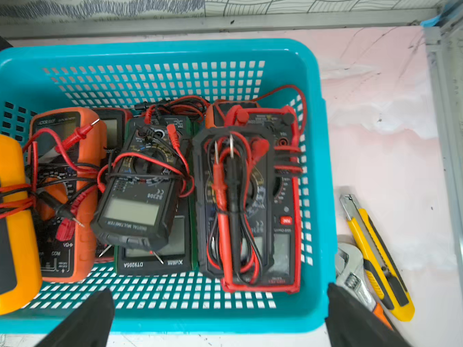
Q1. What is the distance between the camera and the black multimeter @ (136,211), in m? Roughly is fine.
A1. 0.20

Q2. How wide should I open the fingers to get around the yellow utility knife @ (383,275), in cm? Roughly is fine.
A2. 3

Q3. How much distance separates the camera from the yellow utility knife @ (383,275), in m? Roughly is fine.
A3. 0.29

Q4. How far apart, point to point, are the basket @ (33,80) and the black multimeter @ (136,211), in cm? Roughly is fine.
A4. 20

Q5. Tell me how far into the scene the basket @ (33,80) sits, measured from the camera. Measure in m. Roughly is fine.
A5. 0.26

